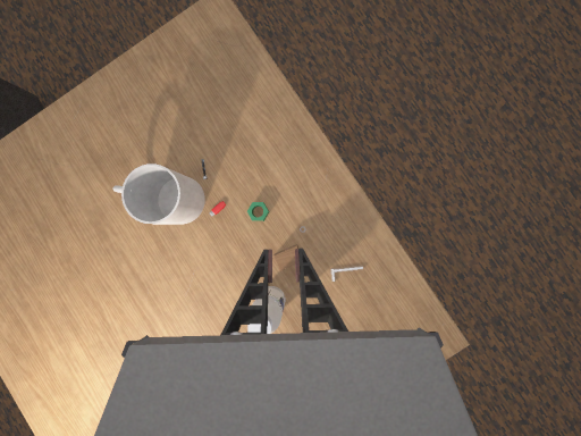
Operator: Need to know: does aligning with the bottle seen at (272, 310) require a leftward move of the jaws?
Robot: Yes.
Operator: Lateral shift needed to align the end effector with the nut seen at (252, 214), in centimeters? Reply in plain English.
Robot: With respect to the gripper tips, the lateral displacement of the nut seen at (252, 214) is 5.4 cm to the left.
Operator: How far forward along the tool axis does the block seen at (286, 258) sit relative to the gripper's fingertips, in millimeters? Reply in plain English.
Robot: In the pointing direction, the distance still to close between the jaws and the block seen at (286, 258) is 169 mm.
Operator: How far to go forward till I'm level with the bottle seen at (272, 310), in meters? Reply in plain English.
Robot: The forward distance from the fingertips along the approach axis to the bottle seen at (272, 310) is 0.081 m.
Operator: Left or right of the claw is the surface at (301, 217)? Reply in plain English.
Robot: To line up with the surface at (301, 217), the gripper must shift right.
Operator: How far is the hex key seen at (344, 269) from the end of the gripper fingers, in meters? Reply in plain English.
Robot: Measured from the fingertips, the hex key seen at (344, 269) is 0.326 m away.
